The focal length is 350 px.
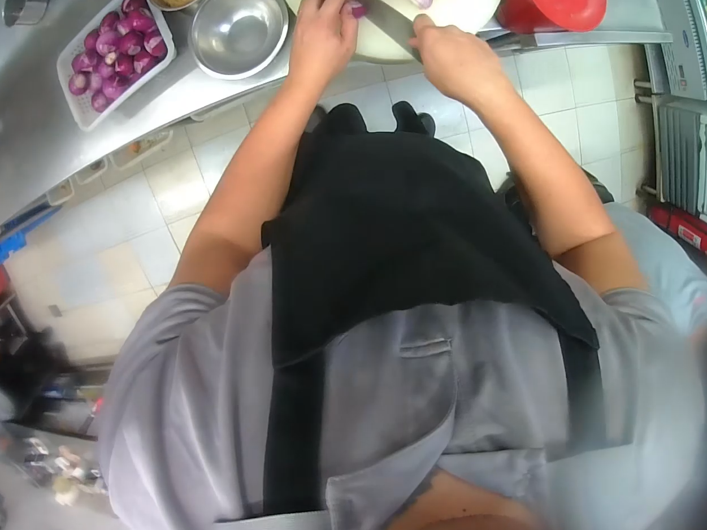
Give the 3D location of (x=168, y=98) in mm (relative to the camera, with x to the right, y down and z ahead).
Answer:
(-374, -317, 559)

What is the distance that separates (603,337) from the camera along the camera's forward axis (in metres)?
0.186

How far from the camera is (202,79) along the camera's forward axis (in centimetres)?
54.2

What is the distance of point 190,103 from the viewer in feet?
1.857

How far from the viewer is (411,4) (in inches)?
15.38

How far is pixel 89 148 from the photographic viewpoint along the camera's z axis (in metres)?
0.606

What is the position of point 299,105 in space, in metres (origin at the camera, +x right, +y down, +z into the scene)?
(-0.070, -0.198, 0.398)

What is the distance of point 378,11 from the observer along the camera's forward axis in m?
0.375

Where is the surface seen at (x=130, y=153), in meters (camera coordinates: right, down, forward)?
(-0.916, -0.417, 1.144)

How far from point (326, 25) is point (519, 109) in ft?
0.829

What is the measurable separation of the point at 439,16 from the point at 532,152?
26.8 centimetres

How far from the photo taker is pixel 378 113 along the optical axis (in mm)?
1276

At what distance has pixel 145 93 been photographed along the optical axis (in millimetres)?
551

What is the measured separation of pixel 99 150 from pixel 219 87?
349 mm

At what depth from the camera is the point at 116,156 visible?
112.5 cm
